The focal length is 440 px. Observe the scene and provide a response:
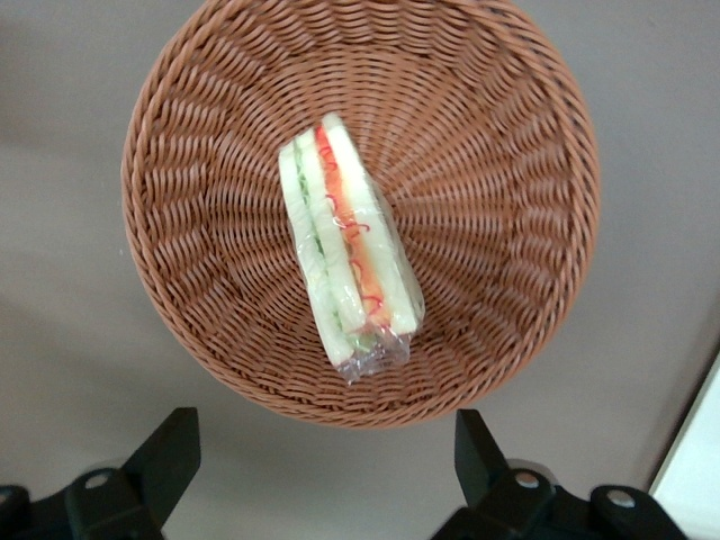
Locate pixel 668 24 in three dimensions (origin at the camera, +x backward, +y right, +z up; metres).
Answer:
(-0.272, 0.191, 0.157)

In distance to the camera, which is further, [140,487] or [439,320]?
[439,320]

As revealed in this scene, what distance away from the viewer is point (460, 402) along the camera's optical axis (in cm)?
29.7

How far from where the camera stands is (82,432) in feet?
1.309

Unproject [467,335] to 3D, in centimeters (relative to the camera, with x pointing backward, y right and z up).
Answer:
(-31.5, 7.5, -4.3)

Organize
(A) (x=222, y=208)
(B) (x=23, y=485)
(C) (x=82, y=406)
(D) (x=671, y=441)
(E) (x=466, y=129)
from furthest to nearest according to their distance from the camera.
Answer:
(B) (x=23, y=485)
(C) (x=82, y=406)
(D) (x=671, y=441)
(A) (x=222, y=208)
(E) (x=466, y=129)

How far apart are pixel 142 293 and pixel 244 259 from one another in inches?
3.88

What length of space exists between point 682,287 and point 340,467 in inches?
12.28

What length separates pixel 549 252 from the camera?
0.274 m

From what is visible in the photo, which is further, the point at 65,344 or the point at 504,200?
the point at 65,344

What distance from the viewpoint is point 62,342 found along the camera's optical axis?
371 millimetres

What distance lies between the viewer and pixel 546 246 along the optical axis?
0.908 feet

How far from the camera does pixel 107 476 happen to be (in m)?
0.107

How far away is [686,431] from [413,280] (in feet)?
0.917

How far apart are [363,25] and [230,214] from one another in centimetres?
15.3

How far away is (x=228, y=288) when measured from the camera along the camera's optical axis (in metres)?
0.330

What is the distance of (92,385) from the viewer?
38.2cm
